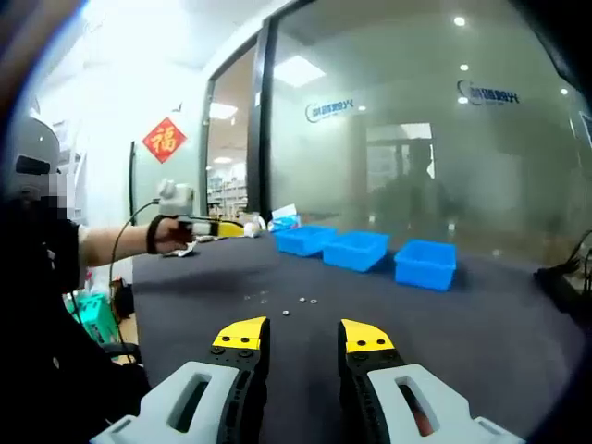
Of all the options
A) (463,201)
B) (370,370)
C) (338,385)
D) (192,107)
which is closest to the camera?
(370,370)

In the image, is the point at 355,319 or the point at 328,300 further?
the point at 328,300

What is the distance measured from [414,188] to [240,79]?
1.551 metres

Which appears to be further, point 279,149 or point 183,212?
point 279,149

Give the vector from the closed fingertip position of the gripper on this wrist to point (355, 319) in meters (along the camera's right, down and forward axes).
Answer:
(0.057, 0.068, 0.110)

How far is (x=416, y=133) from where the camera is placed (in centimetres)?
50.7

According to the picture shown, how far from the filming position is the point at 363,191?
2.225ft

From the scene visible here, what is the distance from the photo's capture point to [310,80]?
73.2cm

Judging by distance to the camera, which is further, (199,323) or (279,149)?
(279,149)

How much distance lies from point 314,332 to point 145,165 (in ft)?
6.090

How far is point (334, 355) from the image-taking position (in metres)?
0.174

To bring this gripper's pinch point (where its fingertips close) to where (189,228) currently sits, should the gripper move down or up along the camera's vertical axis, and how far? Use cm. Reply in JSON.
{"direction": "up", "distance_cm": 5.4}

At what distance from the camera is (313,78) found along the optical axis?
71.9 centimetres

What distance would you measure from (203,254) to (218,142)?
1368mm

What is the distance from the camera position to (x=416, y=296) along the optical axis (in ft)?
0.903

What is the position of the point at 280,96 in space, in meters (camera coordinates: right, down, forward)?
(-0.130, -0.706, 0.873)

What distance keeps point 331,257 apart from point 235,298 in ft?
0.772

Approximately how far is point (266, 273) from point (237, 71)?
1729mm

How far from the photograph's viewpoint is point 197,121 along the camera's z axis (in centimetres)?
147.5

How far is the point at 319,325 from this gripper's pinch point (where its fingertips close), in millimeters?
124

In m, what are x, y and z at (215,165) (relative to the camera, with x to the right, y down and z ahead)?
(-0.800, -0.568, 1.567)

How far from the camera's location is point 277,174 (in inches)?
38.05

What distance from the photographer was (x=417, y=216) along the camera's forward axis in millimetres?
561

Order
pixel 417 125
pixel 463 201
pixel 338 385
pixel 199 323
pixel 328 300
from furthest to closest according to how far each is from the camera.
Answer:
1. pixel 417 125
2. pixel 463 201
3. pixel 328 300
4. pixel 199 323
5. pixel 338 385

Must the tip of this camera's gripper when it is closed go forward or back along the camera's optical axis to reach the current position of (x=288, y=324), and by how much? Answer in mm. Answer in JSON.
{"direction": "forward", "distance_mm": 105}

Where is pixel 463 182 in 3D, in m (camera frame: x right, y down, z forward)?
(0.479, -0.138, 0.435)

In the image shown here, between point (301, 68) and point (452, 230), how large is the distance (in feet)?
3.228
